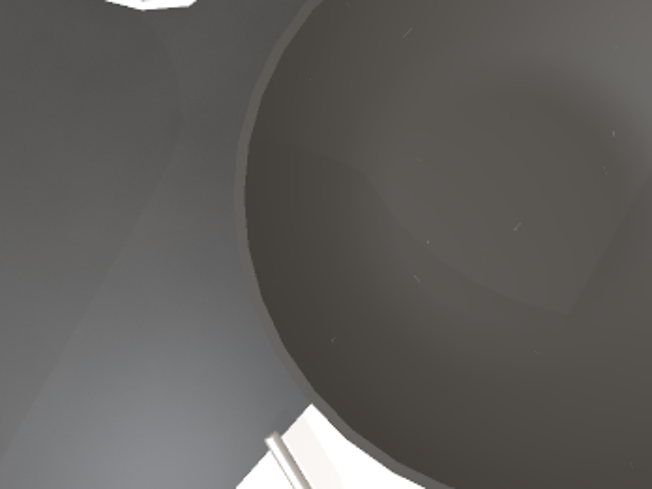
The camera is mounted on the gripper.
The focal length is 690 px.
> What's the range from the camera to the surface at (336, 225)?
[A] 352 millimetres
[B] 132 millimetres
[C] 216 millimetres
C
> Estimate the real-world distance between the surface at (501, 237) and the surface at (523, 381).
[A] 45 millimetres
[B] 22 millimetres
A
> Not the pixel distance, the real one: how far is the surface at (651, 265) from the surface at (205, 115)?
[A] 150 millimetres
[B] 290 millimetres
A
> Is the surface at (651, 265) in excess of 320 millimetres from the lens?
[A] Yes
[B] No
B
> how far away is the surface at (523, 381) from the camera in this shot
[A] 380 millimetres
[B] 218 millimetres
B
> how far away is the surface at (632, 27) from the camera in this shot
[A] 454 millimetres
[B] 218 millimetres
B
